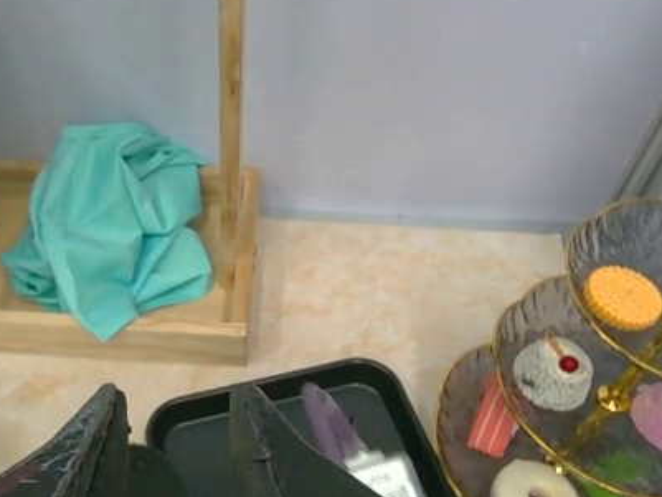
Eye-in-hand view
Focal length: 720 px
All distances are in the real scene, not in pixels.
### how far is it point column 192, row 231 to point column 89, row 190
4.6 in

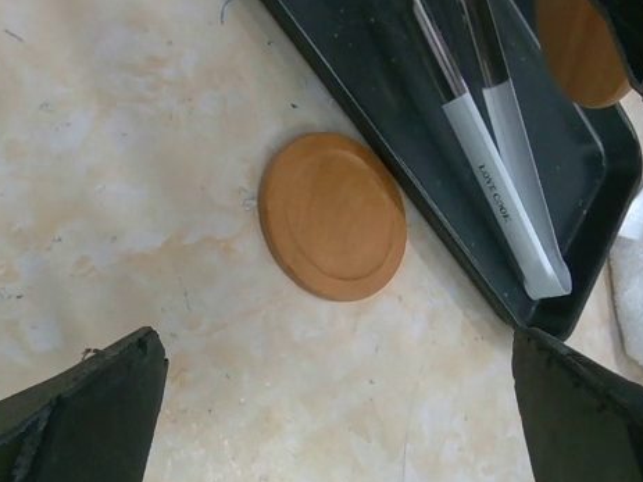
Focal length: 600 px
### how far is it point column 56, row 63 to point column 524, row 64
13.2 in

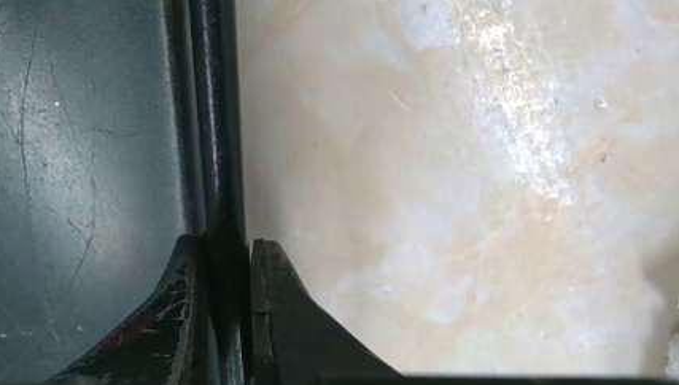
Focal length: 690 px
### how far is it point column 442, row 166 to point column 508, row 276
1.5 in

